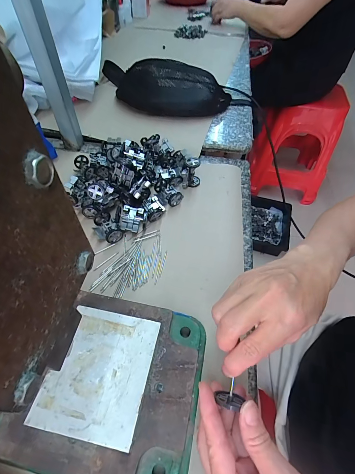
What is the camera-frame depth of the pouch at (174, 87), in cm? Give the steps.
Edges: (115, 90), (231, 97)
True size parallel to the image plane ≈ 27.3 cm
Size in the image = √((231 - 115)² + (97 - 90)²) = 116 px
Focal length ≈ 250 px
Distance from the camera = focal length × true size / size in the image = 250 × 27.3 / 116 = 58.8 cm
